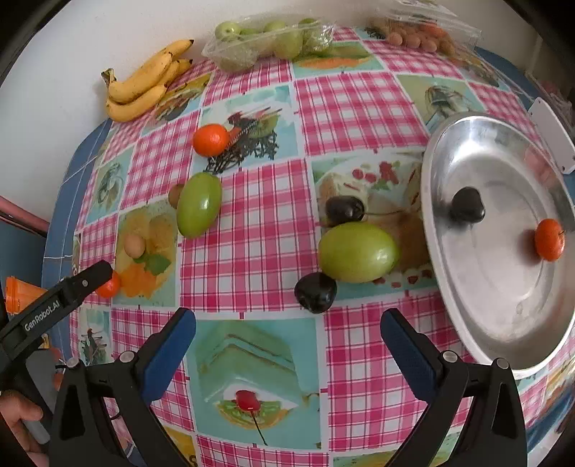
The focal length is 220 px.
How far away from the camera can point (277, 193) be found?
17.8cm

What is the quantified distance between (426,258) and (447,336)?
0.203 feet

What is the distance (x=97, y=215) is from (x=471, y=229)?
1.507ft

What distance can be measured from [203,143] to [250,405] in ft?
0.761

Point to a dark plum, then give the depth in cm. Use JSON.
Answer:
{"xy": [466, 205], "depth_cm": 12.0}

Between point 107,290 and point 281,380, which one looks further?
point 107,290

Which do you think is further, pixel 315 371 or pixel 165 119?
pixel 165 119

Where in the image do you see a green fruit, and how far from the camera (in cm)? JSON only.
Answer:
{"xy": [358, 251], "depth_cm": 12.0}

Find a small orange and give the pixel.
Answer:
(549, 239)

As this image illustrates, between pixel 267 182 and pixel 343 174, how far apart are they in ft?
0.209

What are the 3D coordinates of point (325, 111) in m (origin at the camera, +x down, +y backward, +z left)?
(-0.135, -0.188, -0.039)

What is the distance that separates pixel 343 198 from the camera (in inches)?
5.68

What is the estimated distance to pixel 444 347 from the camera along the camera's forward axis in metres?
0.118

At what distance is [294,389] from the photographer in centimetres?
13.7

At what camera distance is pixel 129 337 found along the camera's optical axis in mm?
181

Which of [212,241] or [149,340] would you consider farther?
[212,241]

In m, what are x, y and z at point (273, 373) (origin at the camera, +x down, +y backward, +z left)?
(0.093, -0.143, 0.009)

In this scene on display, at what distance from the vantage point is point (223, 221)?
18.4 centimetres

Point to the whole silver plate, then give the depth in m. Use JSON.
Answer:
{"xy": [467, 287], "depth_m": 0.123}

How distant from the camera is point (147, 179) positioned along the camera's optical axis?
229 mm

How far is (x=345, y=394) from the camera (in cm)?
12.7
